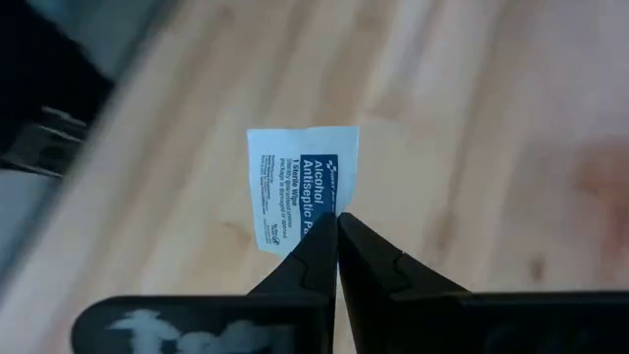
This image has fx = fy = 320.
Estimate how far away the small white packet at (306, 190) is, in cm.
11.6
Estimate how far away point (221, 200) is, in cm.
30.1
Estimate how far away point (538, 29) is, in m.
0.290
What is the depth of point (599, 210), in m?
0.235
